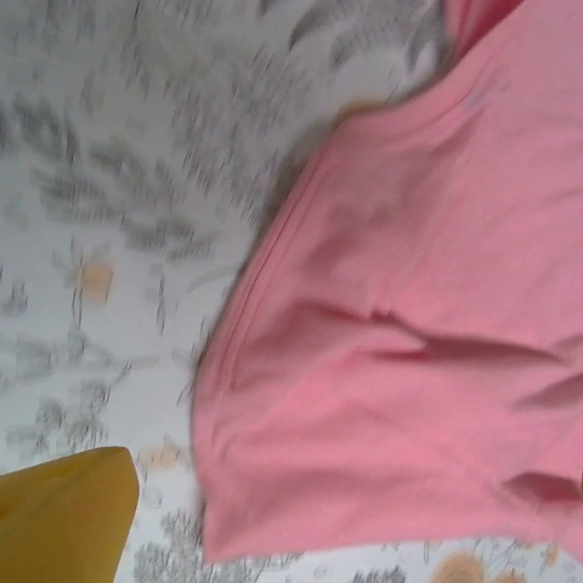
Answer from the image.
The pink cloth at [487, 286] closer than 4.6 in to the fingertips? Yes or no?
no

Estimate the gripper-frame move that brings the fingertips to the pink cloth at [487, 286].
right by 3.0 in / down by 1.7 in / forward by 6.9 in

